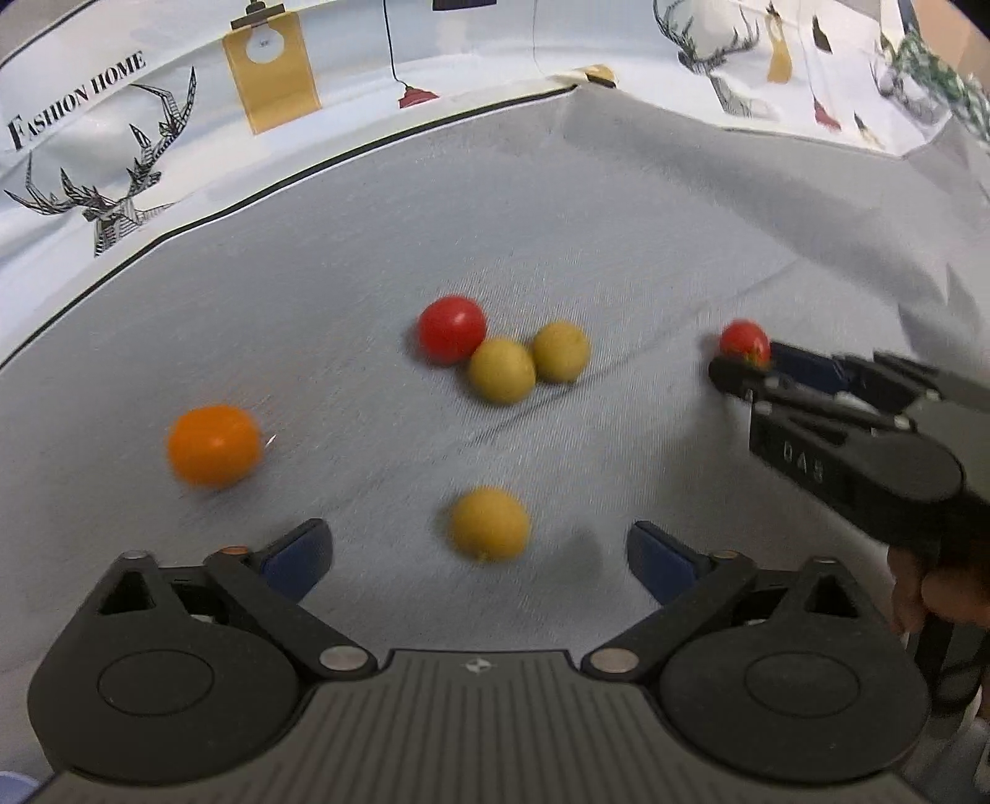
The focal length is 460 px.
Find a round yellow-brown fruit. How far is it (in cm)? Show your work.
Position in the image: (489, 523)
Opposite edges: (449, 523), (529, 523)
Size in the image = 529 - 449 = 80 px
Actual size ≈ 2.7 cm
Distance = focal length · actual size / size in the image = 460 · 2.7 / 80 = 15.5 cm
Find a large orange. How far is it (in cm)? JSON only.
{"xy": [215, 444], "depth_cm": 15.6}
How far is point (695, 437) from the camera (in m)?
0.19
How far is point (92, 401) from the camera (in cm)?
18.2
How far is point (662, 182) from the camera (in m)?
0.27
